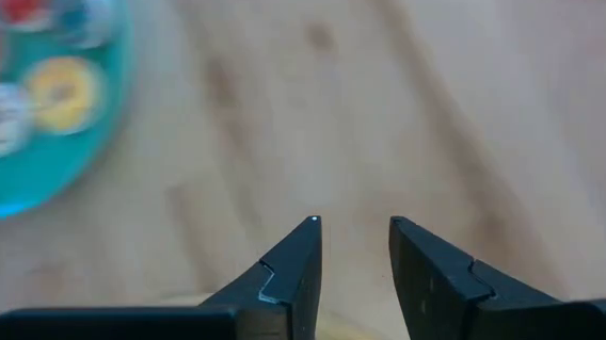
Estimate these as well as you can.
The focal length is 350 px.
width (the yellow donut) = 42 millimeters.
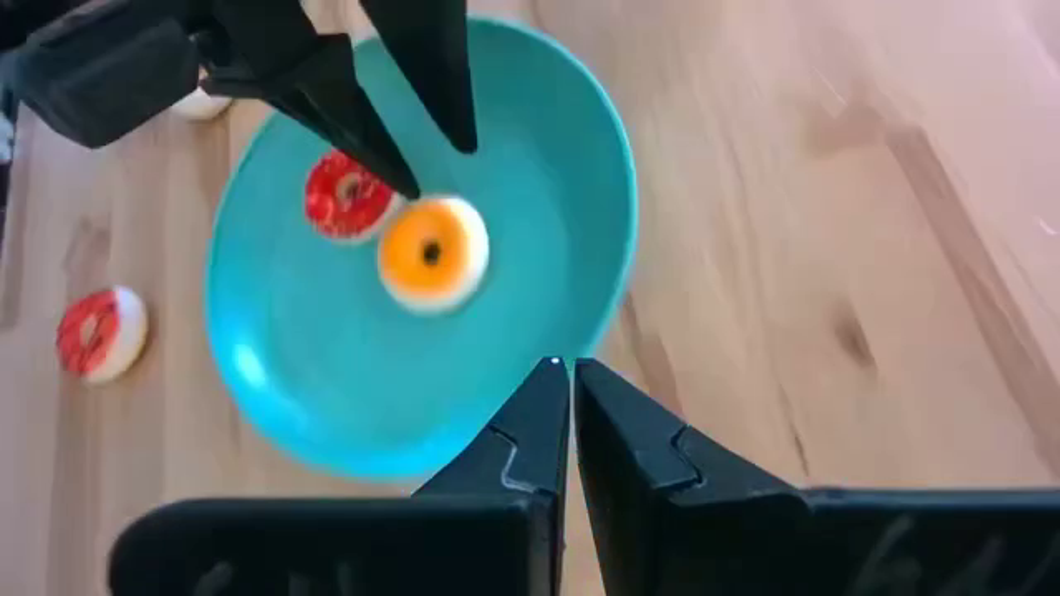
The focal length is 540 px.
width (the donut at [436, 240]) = 47 millimeters.
